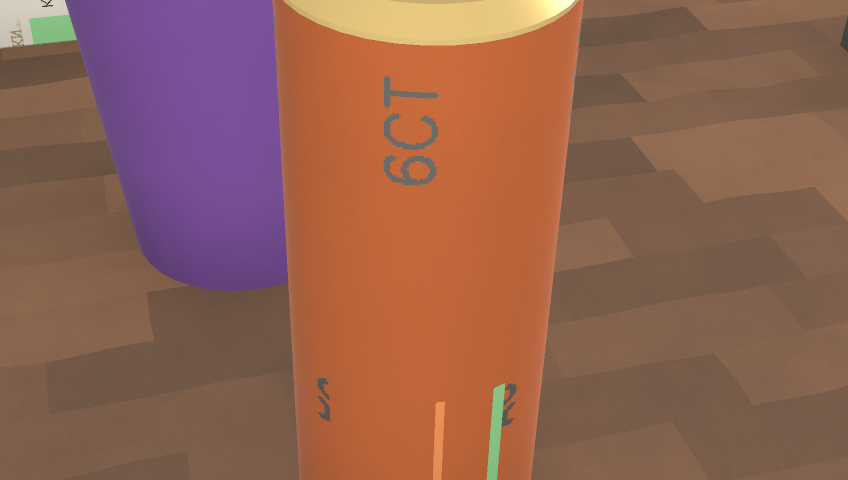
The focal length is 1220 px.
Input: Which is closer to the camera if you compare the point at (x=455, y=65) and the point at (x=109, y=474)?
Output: Pretty sure it's the point at (x=455, y=65).
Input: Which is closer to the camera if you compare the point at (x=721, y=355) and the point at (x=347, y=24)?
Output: Pretty sure it's the point at (x=347, y=24).
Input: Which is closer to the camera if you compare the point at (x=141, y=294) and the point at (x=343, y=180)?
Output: Pretty sure it's the point at (x=343, y=180).
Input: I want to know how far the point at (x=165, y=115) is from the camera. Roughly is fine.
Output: Looks like 30 centimeters.
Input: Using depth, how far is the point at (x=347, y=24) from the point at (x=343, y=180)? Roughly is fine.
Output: It's about 3 centimeters.
